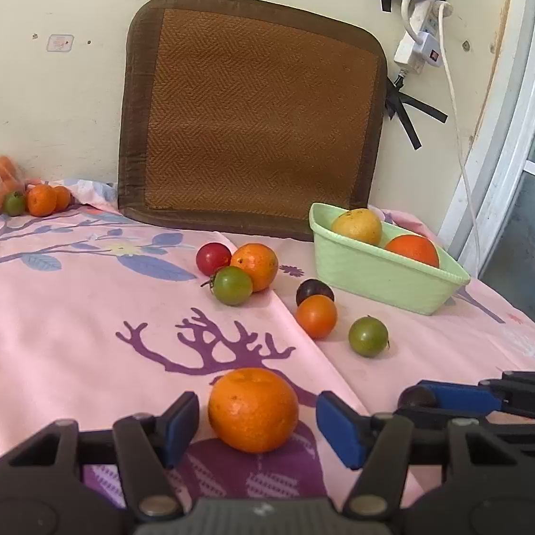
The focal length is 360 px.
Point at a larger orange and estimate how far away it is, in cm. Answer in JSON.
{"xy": [253, 409], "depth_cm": 13.9}
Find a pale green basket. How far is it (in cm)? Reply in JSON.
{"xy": [369, 271], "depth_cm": 31.6}
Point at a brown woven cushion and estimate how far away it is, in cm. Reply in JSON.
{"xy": [253, 108], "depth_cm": 42.2}
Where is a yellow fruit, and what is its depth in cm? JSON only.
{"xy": [358, 224], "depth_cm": 39.4}
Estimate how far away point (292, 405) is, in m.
0.148
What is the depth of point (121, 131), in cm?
38.8
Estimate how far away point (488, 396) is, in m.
0.178
